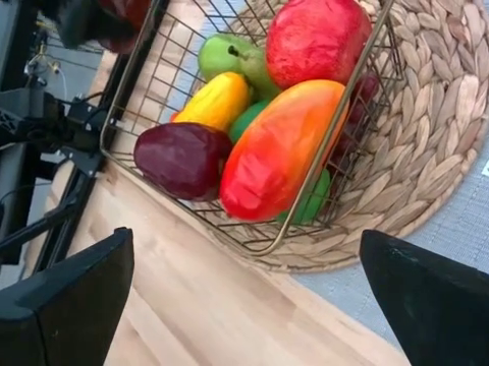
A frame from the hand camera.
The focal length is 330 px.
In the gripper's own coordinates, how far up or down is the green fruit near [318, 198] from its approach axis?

down: 4.8 cm

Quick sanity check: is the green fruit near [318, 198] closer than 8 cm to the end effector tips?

no

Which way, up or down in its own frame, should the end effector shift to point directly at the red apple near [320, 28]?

up

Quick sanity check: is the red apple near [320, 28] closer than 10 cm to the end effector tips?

no

